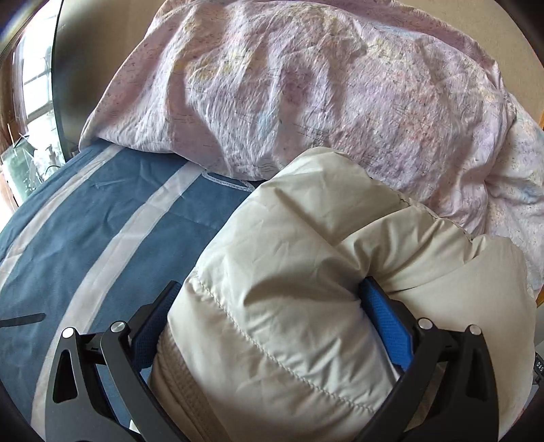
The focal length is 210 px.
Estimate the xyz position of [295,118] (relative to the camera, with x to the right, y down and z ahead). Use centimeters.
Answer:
(2.1, -8.8, 16.6)

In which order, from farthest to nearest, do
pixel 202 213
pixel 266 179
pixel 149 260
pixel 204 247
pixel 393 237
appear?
pixel 266 179 > pixel 202 213 > pixel 204 247 > pixel 149 260 > pixel 393 237

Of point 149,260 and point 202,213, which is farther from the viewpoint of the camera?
point 202,213

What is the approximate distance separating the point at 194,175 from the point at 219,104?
0.282ft

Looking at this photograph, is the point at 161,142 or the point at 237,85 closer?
the point at 237,85

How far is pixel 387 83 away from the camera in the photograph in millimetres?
141

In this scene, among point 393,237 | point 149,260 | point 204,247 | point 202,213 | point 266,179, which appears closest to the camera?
point 393,237

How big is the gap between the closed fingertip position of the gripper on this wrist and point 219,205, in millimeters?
98

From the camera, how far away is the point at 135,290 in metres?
0.121

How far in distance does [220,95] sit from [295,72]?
0.071 m

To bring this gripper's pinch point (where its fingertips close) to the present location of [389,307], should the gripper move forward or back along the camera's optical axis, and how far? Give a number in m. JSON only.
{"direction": "back", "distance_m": 0.053}

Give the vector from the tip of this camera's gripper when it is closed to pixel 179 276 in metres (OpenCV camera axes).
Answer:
(-0.067, 0.006, 0.009)

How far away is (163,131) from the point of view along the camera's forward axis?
0.183 metres

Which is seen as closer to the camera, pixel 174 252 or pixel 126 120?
pixel 174 252

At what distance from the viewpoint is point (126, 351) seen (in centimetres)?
5.2

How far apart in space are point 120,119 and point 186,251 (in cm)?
20.8

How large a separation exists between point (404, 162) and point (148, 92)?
28.8cm

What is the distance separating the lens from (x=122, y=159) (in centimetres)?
20.8

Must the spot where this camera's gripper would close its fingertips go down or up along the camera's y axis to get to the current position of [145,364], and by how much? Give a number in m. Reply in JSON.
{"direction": "down", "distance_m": 0.024}

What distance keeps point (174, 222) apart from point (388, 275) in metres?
0.170

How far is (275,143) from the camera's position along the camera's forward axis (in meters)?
0.175

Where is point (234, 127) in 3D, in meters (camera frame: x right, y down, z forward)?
(-0.033, -0.084, 0.174)

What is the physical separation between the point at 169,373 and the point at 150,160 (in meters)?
0.234

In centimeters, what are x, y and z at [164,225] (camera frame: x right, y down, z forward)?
(-9.3, 0.4, 16.6)

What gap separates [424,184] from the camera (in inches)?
6.49

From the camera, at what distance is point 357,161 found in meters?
0.175

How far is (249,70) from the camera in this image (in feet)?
0.499
